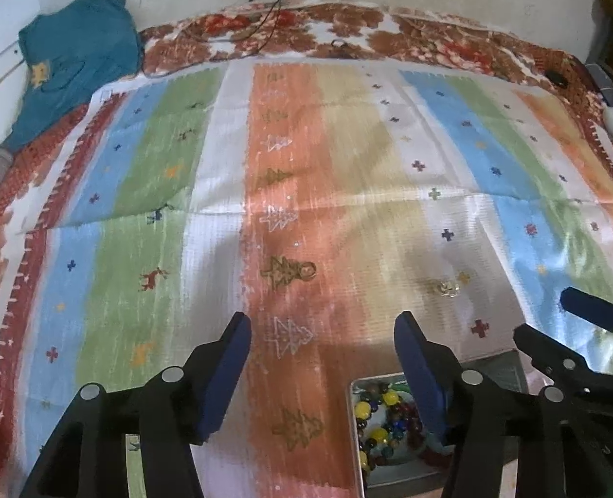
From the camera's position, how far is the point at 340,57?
1.905ft

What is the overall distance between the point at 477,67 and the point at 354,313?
2.531ft

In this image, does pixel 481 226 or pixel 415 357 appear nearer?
pixel 415 357

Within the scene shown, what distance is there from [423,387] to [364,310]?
19.3 centimetres

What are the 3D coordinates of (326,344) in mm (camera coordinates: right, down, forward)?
(17, 84, 255)

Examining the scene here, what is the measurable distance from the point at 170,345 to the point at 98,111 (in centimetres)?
56.7

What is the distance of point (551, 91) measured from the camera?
0.580m

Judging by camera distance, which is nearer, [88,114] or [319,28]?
[88,114]

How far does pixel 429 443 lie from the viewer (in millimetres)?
197

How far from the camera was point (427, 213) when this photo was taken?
33.1cm

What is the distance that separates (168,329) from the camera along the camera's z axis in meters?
0.254

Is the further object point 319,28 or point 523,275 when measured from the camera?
point 319,28

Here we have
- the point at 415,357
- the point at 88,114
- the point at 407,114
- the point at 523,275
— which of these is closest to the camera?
the point at 415,357

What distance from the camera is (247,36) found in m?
0.616

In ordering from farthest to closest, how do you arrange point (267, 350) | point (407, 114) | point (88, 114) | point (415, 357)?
point (88, 114)
point (407, 114)
point (267, 350)
point (415, 357)

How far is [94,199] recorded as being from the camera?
0.345m

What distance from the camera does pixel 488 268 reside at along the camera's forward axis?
28.9cm

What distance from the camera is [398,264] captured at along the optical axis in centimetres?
30.0

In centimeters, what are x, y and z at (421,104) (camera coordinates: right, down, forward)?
(20.6, -26.3, 47.1)

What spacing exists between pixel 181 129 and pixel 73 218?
0.708ft

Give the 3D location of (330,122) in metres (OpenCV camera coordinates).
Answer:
(0.034, -0.191, 0.425)

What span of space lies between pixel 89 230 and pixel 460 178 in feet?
1.650

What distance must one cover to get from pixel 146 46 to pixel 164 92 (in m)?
0.308
